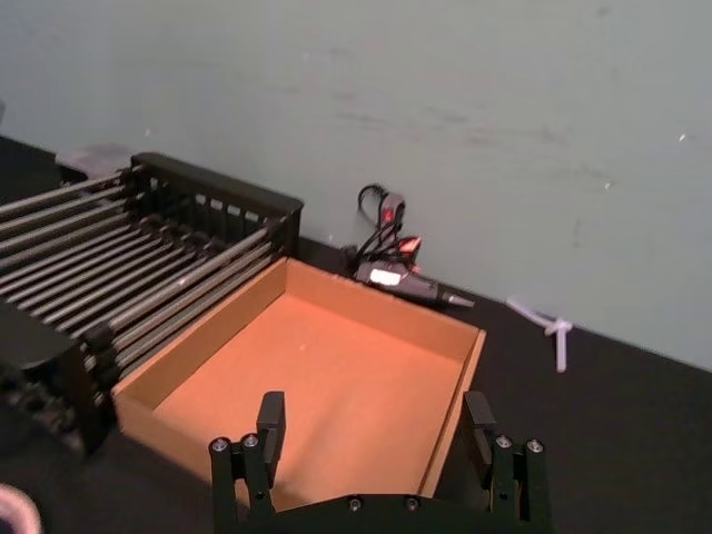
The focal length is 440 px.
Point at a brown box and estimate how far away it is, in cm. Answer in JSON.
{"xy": [372, 369], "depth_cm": 36.7}
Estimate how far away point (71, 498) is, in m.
0.251
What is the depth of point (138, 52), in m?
0.547
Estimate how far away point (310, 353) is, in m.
0.374
